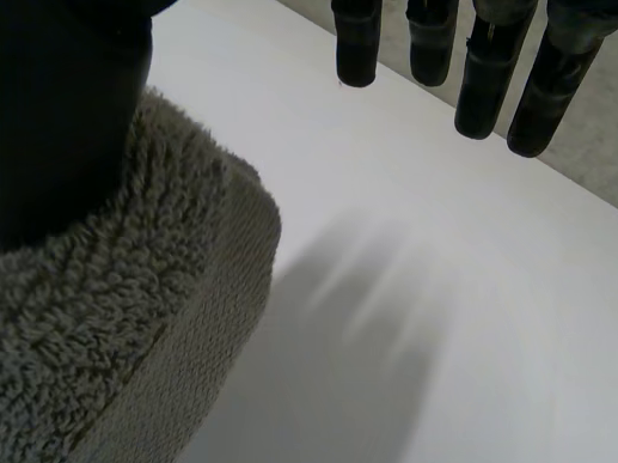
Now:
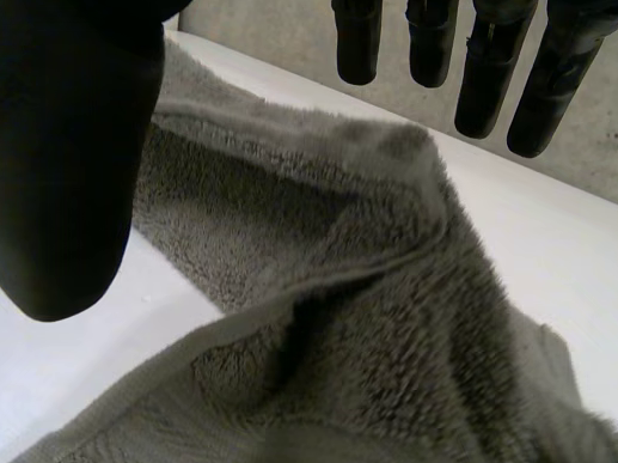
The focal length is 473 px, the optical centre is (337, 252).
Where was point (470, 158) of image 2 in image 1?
[249, 5]
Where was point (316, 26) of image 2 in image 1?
out of view
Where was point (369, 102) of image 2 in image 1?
out of view
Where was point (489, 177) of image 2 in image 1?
[254, 24]
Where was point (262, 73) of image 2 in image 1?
out of view
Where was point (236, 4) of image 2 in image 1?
out of view
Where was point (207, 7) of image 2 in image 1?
out of view
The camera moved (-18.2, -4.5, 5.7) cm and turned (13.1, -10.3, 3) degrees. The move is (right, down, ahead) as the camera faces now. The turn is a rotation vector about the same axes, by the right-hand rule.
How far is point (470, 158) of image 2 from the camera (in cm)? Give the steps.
In image 1: (249, 5)
Lens distortion: small
With the camera's turn undone = (249, 5) rotated by (-13.1, 10.3, -3) degrees = (330, 135)
Parallax in x = 330 - 470 = -140 px
Pixels from centre = 330 - 337 = -7 px
Depth = (focal length * move right - pixels from centre * move ahead) / parallax = (473 * (-18.2) - (-7) * 5.7) / (-140) = (-8608.6 - (-39.9)) / (-140) = -8568.7 / (-140) = 61.2 cm
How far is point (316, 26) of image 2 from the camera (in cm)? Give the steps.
In image 1: out of view, so can't triangulate
Depth by eye ≈ 76.2 cm
